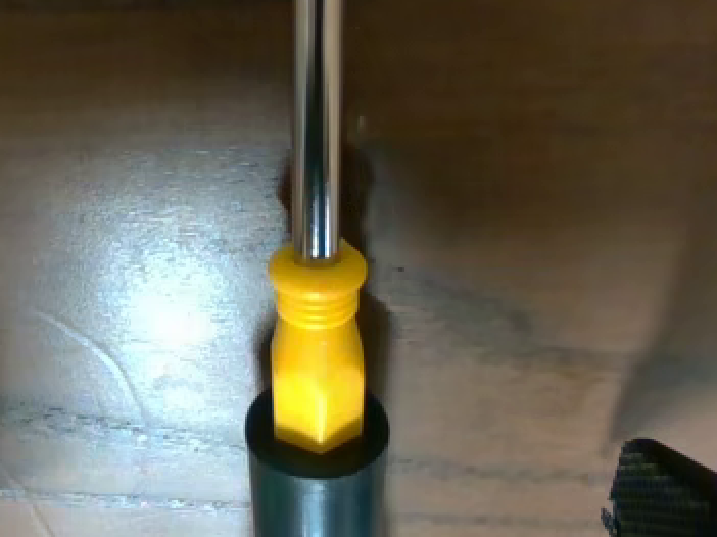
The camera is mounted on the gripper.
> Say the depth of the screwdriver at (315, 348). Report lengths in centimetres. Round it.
7
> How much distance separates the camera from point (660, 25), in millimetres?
71
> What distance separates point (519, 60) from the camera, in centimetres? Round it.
7
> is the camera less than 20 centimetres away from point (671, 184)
yes
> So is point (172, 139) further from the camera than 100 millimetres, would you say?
no
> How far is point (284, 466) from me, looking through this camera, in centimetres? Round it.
8
